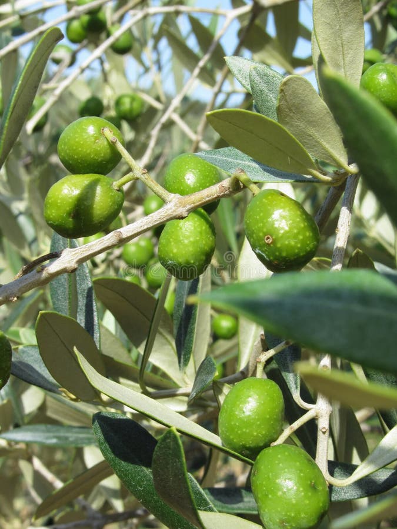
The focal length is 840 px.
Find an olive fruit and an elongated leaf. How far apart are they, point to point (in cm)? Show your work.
Olive fruit: pixel (280, 231), depth ~ 20.8 cm
Elongated leaf: pixel (152, 409), depth ~ 20.8 cm
Gap across the image ~ 5.4 cm
Depth gap = 20.8 - 20.8 = 0.0 cm
Straight-line distance = sqrt(gap across the image**2 + depth gap**2) = sqrt(5.4**2 + 0.0**2) = 5.4 cm
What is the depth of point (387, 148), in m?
0.147
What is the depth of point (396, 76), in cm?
22.6
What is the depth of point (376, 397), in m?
0.141
